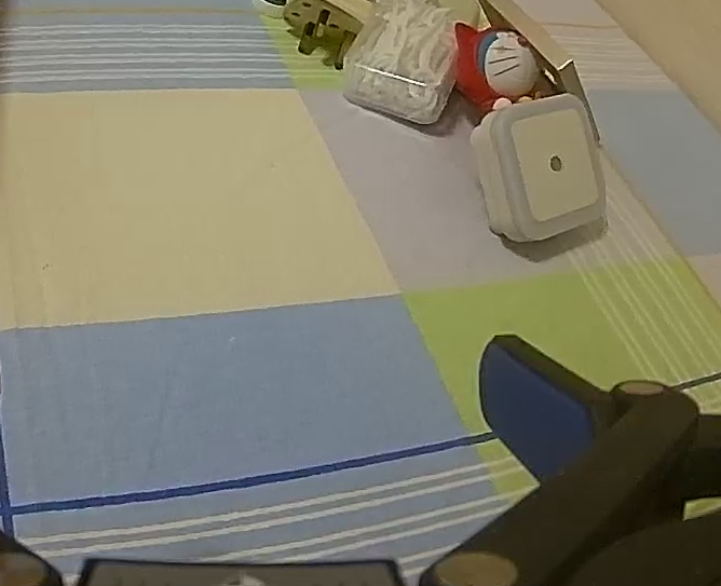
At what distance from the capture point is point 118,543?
25.1 cm

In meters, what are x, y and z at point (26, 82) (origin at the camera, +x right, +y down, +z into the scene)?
(-0.171, -0.106, 0.379)

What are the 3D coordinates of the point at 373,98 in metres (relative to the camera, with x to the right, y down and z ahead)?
(0.008, -0.104, 0.426)

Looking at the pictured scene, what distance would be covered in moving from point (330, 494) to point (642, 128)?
335 millimetres

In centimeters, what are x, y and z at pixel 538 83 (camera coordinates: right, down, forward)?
(9.6, -10.7, 41.0)

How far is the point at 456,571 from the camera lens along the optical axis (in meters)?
0.07

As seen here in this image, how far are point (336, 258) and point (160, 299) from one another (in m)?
0.08

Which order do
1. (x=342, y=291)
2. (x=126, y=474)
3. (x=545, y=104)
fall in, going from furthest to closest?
(x=545, y=104) → (x=342, y=291) → (x=126, y=474)

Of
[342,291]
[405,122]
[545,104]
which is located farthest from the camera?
[405,122]

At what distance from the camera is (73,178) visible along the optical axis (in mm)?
347

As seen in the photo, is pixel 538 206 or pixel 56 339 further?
pixel 538 206

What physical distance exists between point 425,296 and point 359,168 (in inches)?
3.23

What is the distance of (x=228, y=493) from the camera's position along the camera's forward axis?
27.5 centimetres

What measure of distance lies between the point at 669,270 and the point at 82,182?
30.2 cm

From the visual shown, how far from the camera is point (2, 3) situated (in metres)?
0.42

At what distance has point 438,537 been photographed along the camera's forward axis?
285 millimetres

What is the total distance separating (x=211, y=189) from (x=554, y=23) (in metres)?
0.33

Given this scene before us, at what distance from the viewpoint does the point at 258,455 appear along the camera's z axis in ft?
0.94

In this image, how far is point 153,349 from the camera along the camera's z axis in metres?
0.30

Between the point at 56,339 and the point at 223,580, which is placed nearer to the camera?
the point at 223,580

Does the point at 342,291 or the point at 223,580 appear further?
the point at 342,291

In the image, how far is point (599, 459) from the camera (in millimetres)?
86

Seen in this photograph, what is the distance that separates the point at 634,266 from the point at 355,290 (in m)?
0.16
